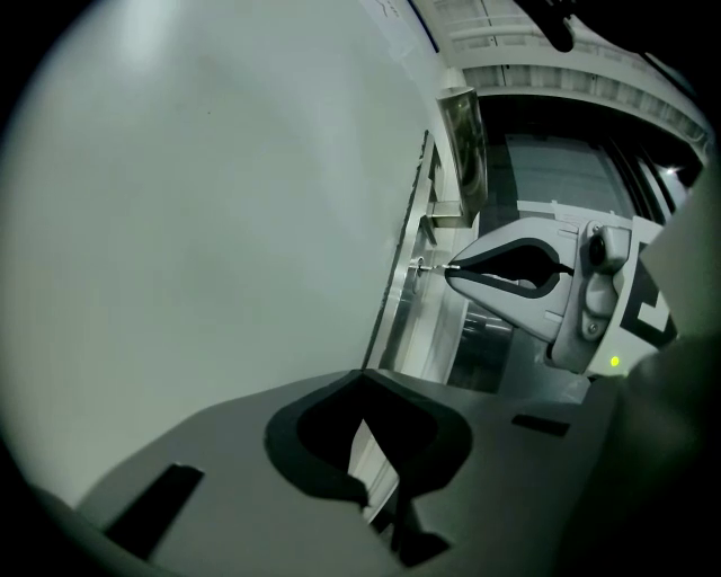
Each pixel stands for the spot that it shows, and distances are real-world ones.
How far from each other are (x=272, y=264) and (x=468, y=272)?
0.468 feet

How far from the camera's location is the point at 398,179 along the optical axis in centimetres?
13.7

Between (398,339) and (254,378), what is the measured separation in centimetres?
12.4

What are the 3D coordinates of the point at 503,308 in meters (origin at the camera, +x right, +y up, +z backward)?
(0.107, -0.016, -0.107)

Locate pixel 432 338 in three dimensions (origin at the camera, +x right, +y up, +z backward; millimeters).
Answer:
(84, -61, -190)

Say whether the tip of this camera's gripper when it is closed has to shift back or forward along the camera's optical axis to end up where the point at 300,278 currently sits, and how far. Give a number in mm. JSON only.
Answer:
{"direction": "back", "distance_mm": 29}

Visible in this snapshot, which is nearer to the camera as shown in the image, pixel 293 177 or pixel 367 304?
pixel 293 177

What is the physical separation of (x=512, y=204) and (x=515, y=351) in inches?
21.15

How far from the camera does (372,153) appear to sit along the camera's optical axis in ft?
0.344

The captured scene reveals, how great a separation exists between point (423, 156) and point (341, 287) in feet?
0.634

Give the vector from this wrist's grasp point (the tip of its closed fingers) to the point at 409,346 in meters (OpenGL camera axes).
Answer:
(0.048, -0.016, -0.078)

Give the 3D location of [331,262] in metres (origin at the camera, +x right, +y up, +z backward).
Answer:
(-0.017, 0.014, -0.095)

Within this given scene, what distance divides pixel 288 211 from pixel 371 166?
2.96 inches

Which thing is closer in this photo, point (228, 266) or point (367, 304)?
point (228, 266)

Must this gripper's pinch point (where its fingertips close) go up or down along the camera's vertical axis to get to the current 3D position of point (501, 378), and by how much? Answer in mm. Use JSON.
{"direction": "down", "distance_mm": 237}

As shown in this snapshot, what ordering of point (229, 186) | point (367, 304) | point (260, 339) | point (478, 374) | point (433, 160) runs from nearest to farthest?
point (229, 186), point (260, 339), point (367, 304), point (433, 160), point (478, 374)

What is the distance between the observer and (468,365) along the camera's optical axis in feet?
1.471

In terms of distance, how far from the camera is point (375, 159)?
0.358ft

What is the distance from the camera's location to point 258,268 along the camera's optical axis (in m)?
0.064

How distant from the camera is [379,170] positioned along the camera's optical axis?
0.374 feet

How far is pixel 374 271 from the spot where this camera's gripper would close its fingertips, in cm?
6.9

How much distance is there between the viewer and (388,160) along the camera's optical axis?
0.398ft

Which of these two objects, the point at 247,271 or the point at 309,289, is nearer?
the point at 247,271

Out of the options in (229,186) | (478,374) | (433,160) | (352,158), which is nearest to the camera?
(229,186)

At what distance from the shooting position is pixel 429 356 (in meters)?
0.190

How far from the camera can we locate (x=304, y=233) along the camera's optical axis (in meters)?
0.078

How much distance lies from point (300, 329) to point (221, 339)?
3.8 cm
